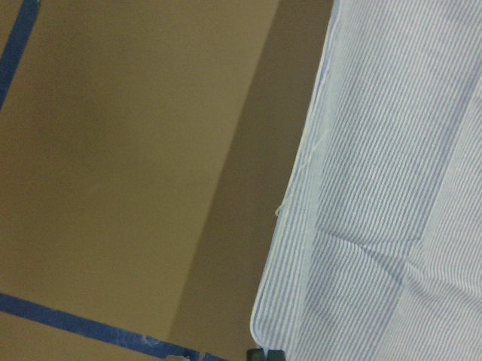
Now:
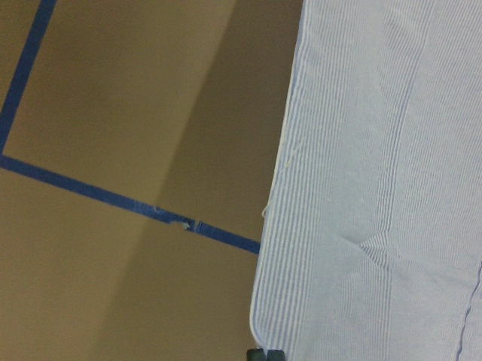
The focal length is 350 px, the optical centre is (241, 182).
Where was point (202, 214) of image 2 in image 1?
[209, 343]
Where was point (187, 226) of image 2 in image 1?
[189, 360]
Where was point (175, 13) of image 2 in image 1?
[168, 83]
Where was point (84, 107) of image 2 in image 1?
[50, 209]
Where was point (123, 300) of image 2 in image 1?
out of view
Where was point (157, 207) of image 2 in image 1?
[148, 337]
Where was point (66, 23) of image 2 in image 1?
[28, 103]
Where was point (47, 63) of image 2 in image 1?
[2, 154]
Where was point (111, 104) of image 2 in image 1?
[85, 202]
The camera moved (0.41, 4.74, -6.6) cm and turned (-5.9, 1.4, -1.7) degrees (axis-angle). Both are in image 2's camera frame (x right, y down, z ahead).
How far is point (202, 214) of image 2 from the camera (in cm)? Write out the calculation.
Match in image 1: (209, 343)
Lens distortion: small
With the camera's turn undone = (209, 343) rotated by (5.9, -1.4, 1.7) degrees = (198, 300)
Parallax in y = 300 − 214 = 86 px
Pixels from centre = 300 − 182 = 118 px
Depth = (focal length × move down − pixels from centre × move ahead) ÷ parallax = (350 × 4.74 − 118 × (-6.6)) ÷ 86 = (1659 − (-778.8)) ÷ 86 = 2437.8 ÷ 86 = 28.3 cm
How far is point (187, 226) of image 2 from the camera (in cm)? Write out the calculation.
Match in image 1: (189, 360)
Lens distortion: small
With the camera's turn undone = (189, 360) rotated by (5.9, -1.4, 1.7) degrees = (178, 316)
Parallax in y = 316 − 226 = 90 px
Pixels from centre = 316 − 182 = 134 px
Depth = (focal length × move down − pixels from centre × move ahead) ÷ parallax = (350 × 4.74 − 134 × (-6.6)) ÷ 90 = (1659 − (-884.4)) ÷ 90 = 2543.4 ÷ 90 = 28.3 cm
